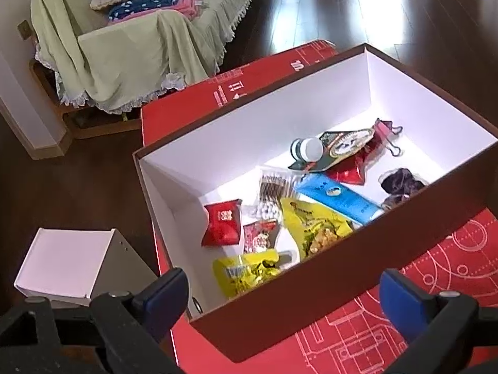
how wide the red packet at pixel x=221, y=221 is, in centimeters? About 4.2 centimeters across.
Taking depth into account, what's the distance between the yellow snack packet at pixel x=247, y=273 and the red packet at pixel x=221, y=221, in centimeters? It's about 9.2 centimeters.
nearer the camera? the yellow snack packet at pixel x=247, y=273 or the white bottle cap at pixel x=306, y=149 It's the yellow snack packet.
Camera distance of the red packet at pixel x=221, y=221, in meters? I'd estimate 0.473 meters.
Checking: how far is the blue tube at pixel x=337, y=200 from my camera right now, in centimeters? Maybe 45.3 centimeters.
